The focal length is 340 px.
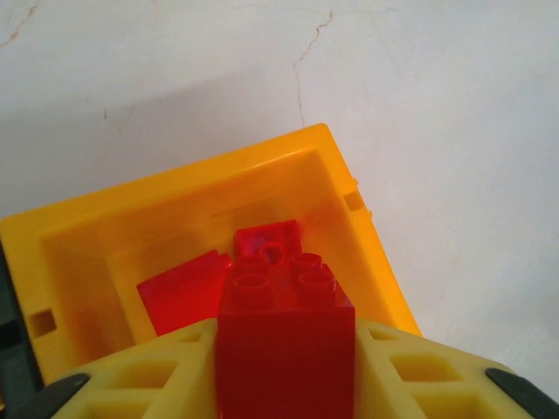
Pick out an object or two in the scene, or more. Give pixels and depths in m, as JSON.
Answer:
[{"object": "brick", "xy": [284, 335], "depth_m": 0.077}, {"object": "bin", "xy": [175, 229], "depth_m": 0.174}]

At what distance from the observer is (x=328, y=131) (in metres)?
0.140

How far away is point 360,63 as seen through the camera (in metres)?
0.247

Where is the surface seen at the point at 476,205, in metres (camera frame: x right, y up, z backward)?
(0.140, 0.002, -0.244)

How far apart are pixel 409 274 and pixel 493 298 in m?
0.065

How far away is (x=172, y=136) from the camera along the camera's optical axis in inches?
8.01

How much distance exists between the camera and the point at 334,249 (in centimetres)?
15.2

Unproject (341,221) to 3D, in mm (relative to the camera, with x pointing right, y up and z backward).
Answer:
(25, -5, -139)

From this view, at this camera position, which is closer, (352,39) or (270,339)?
(270,339)

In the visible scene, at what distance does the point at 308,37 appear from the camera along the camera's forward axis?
24.1cm

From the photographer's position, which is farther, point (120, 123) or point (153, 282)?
point (120, 123)

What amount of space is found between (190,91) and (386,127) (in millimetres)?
134

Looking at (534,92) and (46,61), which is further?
(534,92)

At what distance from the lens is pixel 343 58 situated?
24.4 cm

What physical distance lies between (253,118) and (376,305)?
138 millimetres

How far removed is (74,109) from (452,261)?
9.93 inches

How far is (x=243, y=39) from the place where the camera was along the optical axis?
8.99 inches

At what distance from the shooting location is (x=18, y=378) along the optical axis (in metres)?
0.097
